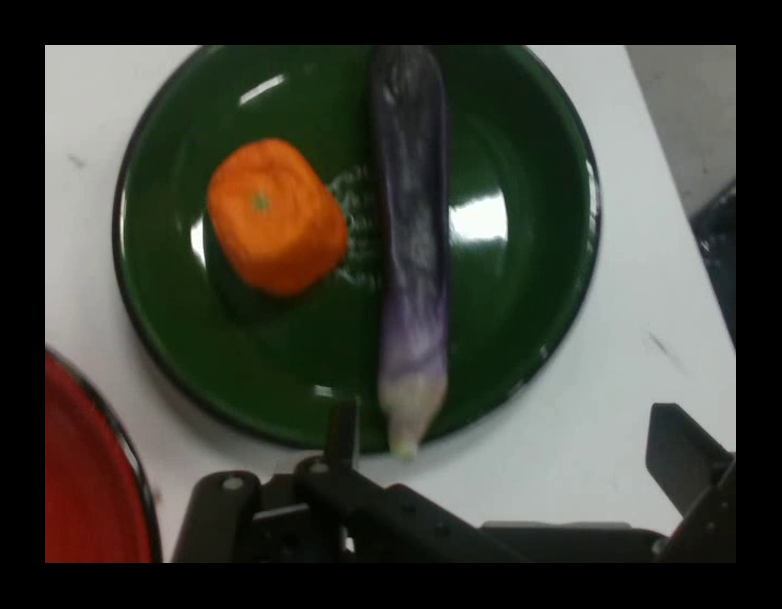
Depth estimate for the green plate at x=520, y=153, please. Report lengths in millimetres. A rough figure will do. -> I'd say 327mm.
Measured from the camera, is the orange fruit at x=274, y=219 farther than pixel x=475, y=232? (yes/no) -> No.
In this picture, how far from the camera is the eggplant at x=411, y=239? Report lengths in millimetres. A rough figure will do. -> It's about 287mm away.
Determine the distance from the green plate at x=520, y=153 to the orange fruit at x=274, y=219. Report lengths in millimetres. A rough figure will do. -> Around 130mm, point to point.
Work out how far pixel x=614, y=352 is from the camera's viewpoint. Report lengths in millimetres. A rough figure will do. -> I'd say 311mm.
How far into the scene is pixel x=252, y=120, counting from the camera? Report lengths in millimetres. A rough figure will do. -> Depth: 336mm.
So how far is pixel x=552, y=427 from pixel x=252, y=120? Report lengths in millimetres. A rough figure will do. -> I get 213mm.
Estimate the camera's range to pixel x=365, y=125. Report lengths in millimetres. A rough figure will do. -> That's 337mm.
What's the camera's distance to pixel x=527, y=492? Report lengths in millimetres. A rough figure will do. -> Close to 297mm.
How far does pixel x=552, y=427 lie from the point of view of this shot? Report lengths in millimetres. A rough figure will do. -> It's about 303mm away.
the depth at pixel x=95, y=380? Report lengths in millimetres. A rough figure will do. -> 313mm or so.
